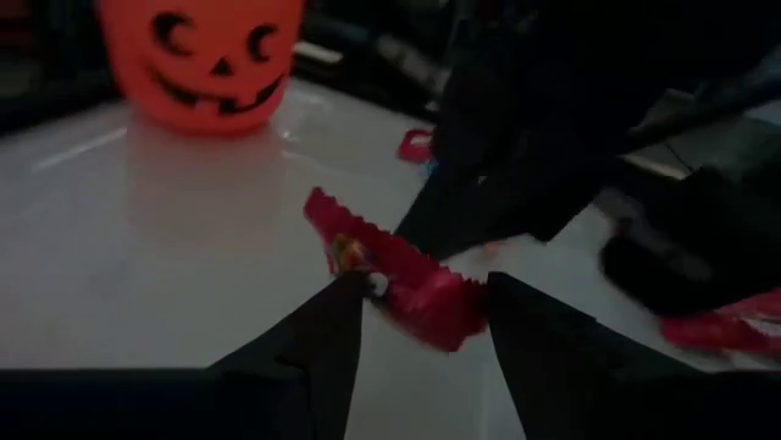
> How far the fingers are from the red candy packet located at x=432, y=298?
About 0.3 cm.
